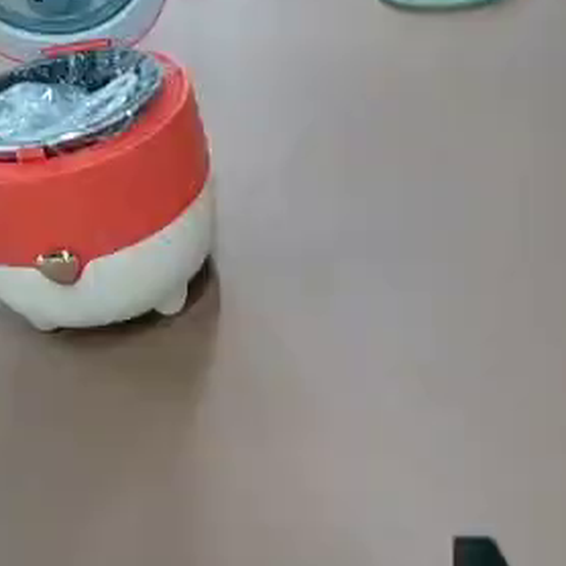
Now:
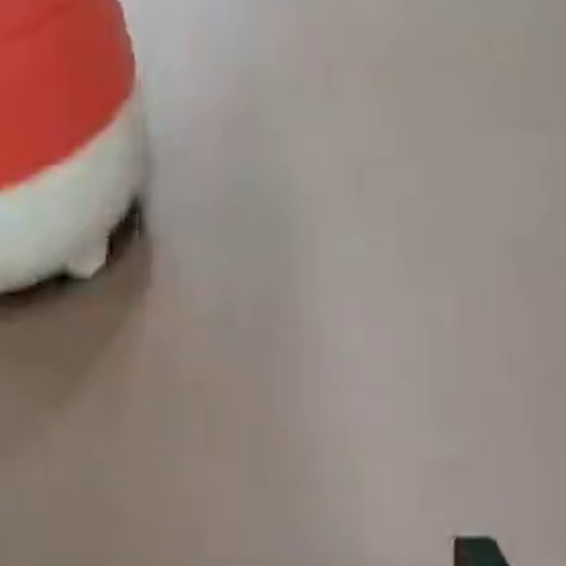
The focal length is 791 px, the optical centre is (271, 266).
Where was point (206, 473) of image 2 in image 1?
[266, 446]
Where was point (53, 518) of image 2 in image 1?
[160, 476]
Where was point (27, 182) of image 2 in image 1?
[136, 243]
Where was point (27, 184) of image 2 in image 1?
[136, 244]
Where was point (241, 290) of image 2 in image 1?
[288, 321]
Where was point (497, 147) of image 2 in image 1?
[484, 212]
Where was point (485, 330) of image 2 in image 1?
[467, 347]
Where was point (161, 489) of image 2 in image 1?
[235, 457]
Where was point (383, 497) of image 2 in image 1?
[391, 459]
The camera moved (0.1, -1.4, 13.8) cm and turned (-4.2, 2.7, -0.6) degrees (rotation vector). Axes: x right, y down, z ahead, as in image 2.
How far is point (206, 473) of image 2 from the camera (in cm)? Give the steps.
In image 1: (266, 446)
Lens distortion: small
With the camera's turn undone = (266, 446) rotated by (4.2, -2.7, 0.6) degrees = (227, 386)
Shift in y = 386 - 473 = -87 px
Pixels from centre = 386 - 266 = 120 px
Depth = (focal length * move down - pixels from centre * move ahead) / shift = (791 * (-1.4) - 120 * 13.8) / (-87) = (-1107.4 - 1656) / (-87) = -2763.4 / (-87) = 31.8 cm
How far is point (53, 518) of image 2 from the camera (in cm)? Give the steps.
In image 1: (160, 476)
Lens distortion: small
With the camera's turn undone = (160, 476) rotated by (4.2, -2.7, 0.6) degrees = (122, 415)
Shift in y = 415 - 518 = -103 px
Pixels from centre = 415 - 266 = 149 px
Depth = (focal length * move down - pixels from centre * move ahead) / shift = (791 * (-1.4) - 149 * 13.8) / (-103) = (-1107.4 - 2056.2) / (-103) = -3163.6 / (-103) = 30.7 cm
